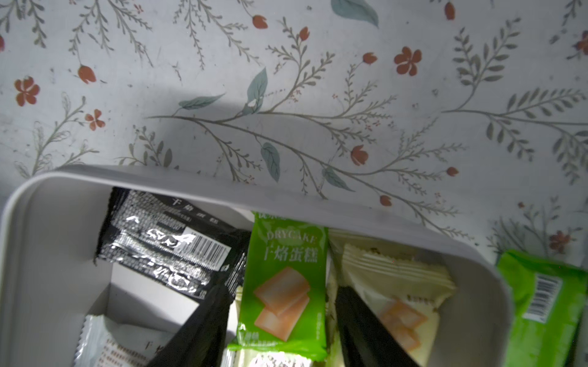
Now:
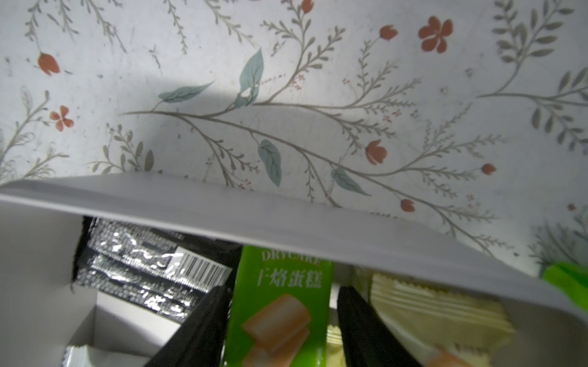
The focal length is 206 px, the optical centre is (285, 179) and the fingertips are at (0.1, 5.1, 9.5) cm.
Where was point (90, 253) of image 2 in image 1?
[113, 230]
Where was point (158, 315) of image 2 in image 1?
[167, 287]
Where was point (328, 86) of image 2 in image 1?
[320, 100]
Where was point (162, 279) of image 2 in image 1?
[171, 255]
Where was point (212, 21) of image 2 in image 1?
[226, 44]
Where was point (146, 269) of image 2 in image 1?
[159, 246]
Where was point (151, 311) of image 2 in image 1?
[161, 283]
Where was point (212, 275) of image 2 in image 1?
[214, 252]
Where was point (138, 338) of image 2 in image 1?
[147, 313]
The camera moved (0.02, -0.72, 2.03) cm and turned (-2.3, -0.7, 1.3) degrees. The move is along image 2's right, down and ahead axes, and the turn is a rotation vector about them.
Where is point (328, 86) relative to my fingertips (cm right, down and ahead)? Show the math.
Match in image 1: (320, 100)
Lens distortion: small
Without the rotation = (320, 100) rotated by (2.3, 0.7, -1.3) degrees = (321, 89)
Disparity in x = 321 − 328 = -7 px, too small to triangulate
Depth ≈ 10.7 cm
Right of the camera ≈ 2.2 cm
Down from the camera ≈ -4.5 cm
Offset = (right, down, depth) − fingertips = (2.2, -4.5, 10.7) − (0.1, 5.1, 9.5) = (2.1, -9.6, 1.2) cm
Between the fingers? no
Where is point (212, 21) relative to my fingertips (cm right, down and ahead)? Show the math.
Match in image 1: (226, 44)
Lens distortion: small
Without the rotation = (226, 44) rotated by (2.3, 0.7, -1.3) degrees = (224, 34)
Disparity in y = 34 − 21 = 13 px
Pixels from centre = 34 − 179 = -145 px
Depth = (focal length × move down − pixels from centre × move ahead) ÷ disparity = (206 × (-0.72) − (-145) × 2.03) ÷ 13 = (-148.32 − (-294.35)) ÷ 13 = 146.03 ÷ 13 = 11.2 cm
Right of the camera ≈ -3.9 cm
Down from the camera ≈ -8.0 cm
Offset = (right, down, depth) − fingertips = (-3.9, -8.0, 11.2) − (0.1, 5.1, 9.5) = (-4.0, -13.1, 1.7) cm
Between the fingers? no
